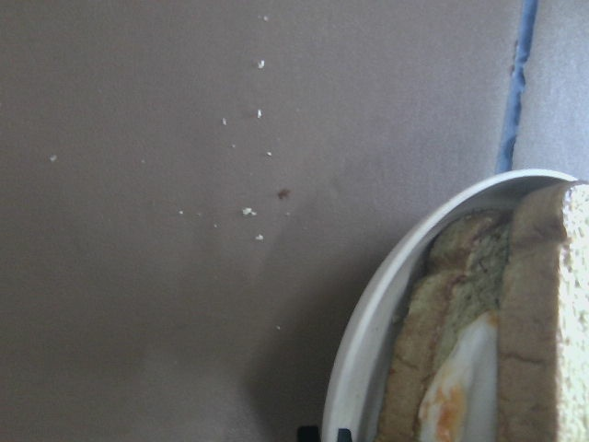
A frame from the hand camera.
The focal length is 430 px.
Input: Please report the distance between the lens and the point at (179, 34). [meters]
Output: 0.156 meters.
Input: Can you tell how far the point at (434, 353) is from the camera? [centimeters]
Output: 14.8 centimeters.
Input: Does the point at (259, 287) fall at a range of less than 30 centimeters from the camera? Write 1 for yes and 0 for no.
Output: 1
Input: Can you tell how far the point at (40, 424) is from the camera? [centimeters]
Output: 14.1 centimeters.
